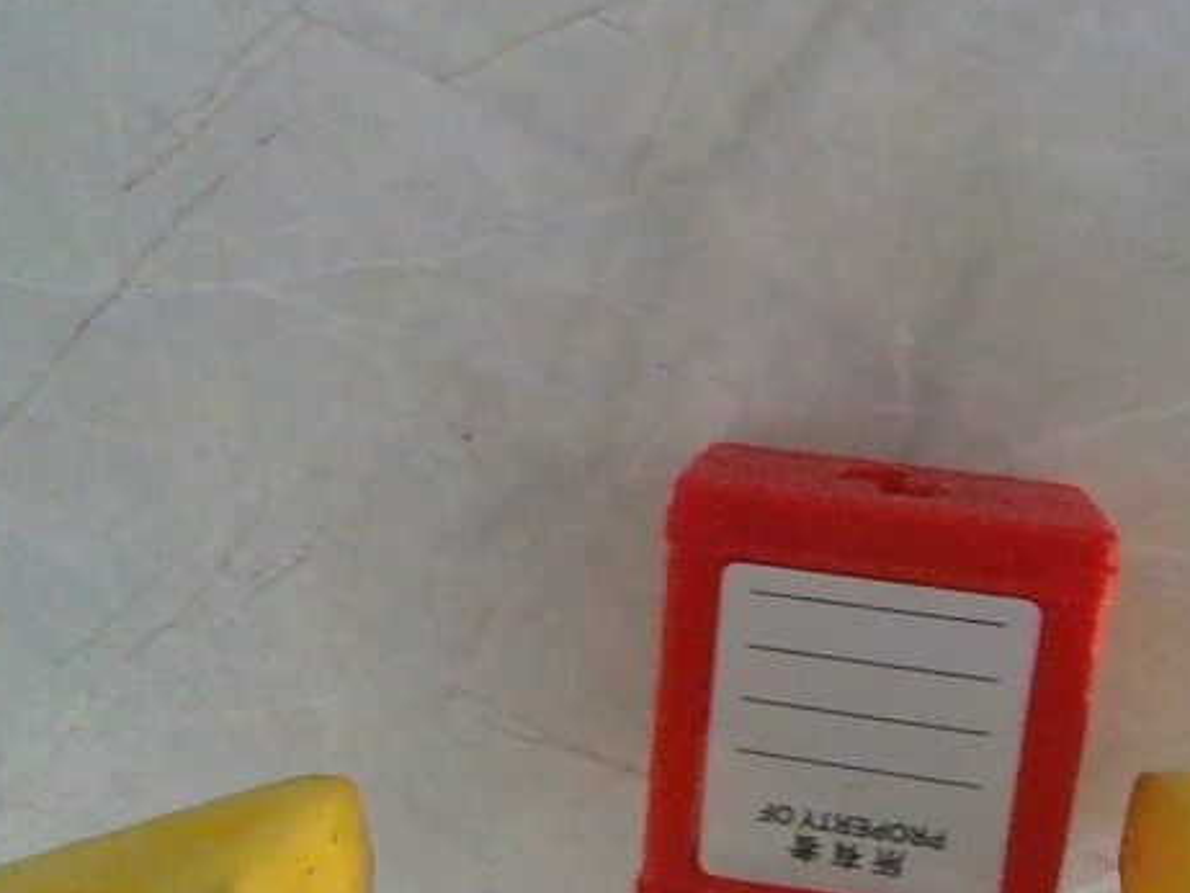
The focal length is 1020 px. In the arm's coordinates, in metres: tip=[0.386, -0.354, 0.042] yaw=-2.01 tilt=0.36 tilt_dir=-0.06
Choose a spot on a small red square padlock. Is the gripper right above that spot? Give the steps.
Small red square padlock: pixel (877, 714)
Spot straight below the gripper: (743, 828)
Offset right in the picture: about 0.012 m
Offset up in the picture: about 0.013 m
Picture right, in the arm's axes = (cos(yaw), sin(yaw)) = (cos(-2.01), sin(-2.01)) = (-0.425, -0.905)
Picture up, in the arm's axes = (-sin(yaw), cos(yaw)) = (0.905, -0.425)
Move = offset right * picture right + offset up * picture up = 0.012 * (-0.425, -0.905) + 0.013 * (0.905, -0.425) = (0.007, -0.016) m
Goal = tip + move = (0.386, -0.354) + (0.007, -0.016) = (0.393, -0.370) m
Distance to move = sqrt(0.007^2 + (-0.016)^2) = 0.017 m
Lined up (within 0.02 m)? 0.017 < 0.02, so yes
